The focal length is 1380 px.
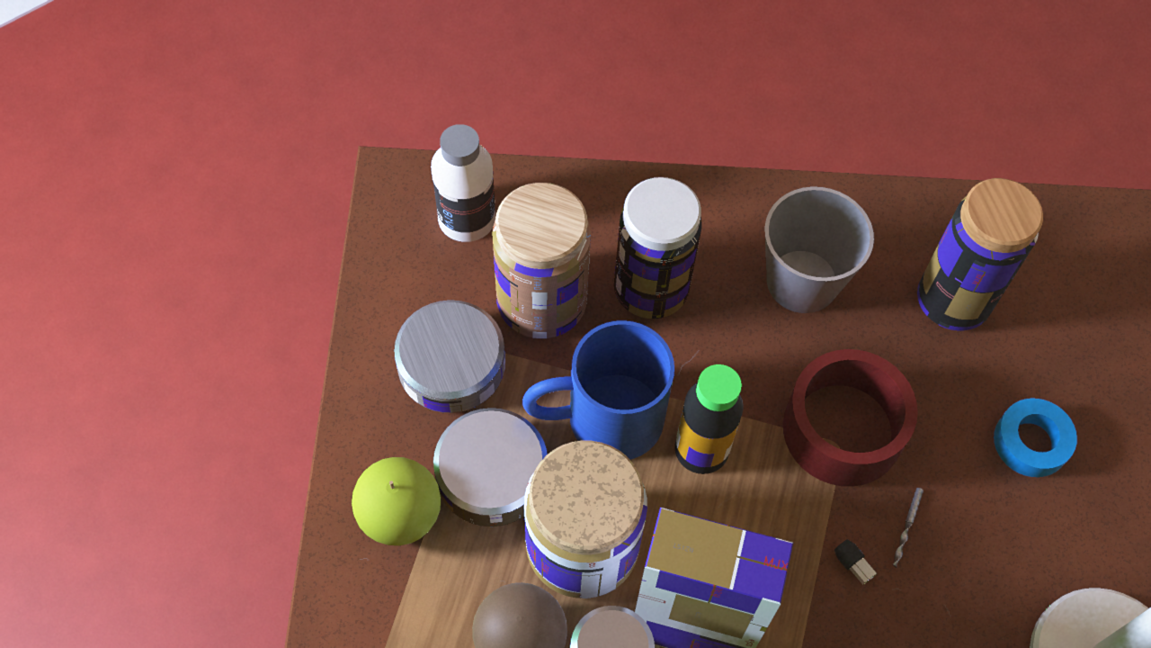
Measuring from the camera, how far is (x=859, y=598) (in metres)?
1.017

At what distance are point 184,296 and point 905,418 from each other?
1.202 metres

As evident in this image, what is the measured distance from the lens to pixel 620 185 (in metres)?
1.174

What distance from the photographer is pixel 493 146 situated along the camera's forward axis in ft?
6.722

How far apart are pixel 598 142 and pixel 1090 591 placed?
119.6 cm

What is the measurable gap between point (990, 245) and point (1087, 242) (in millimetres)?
206

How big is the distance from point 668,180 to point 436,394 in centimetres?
23.9

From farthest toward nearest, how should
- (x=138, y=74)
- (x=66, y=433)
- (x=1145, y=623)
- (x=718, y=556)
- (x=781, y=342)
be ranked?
1. (x=138, y=74)
2. (x=66, y=433)
3. (x=781, y=342)
4. (x=1145, y=623)
5. (x=718, y=556)

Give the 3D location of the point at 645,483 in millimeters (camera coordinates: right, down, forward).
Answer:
(53, 122, 1054)

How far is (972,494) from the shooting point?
1.055 meters

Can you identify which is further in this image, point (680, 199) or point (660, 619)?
point (680, 199)

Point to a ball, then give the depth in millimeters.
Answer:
[520,619], 937 millimeters

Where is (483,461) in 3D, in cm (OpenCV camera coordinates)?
(-6.8, 10.2, 102.2)

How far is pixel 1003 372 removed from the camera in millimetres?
1103

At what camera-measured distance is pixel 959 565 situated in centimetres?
103.0

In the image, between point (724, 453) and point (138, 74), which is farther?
point (138, 74)

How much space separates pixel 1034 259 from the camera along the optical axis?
1.150 m

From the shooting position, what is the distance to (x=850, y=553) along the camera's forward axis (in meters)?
1.018
